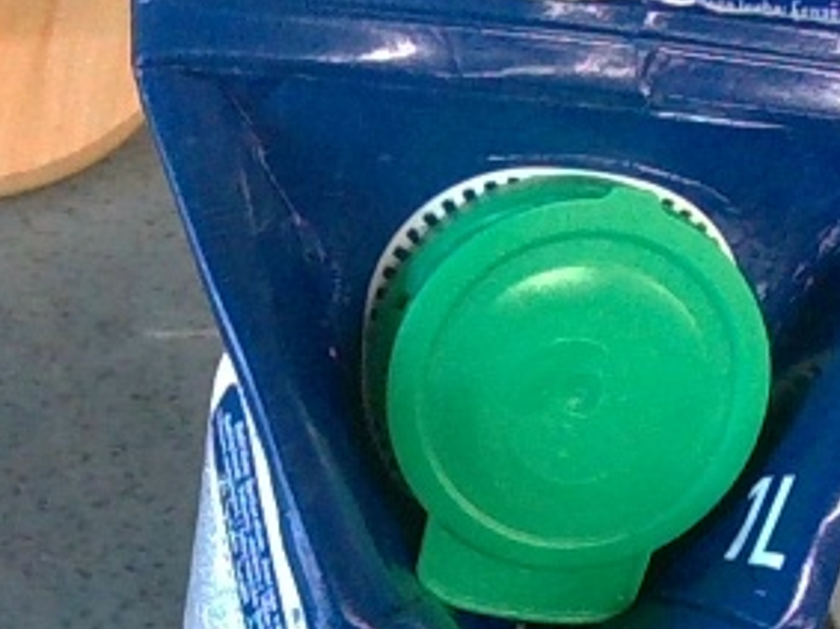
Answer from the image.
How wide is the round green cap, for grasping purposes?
Approximately 3 cm.
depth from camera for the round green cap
Approximately 9 cm.
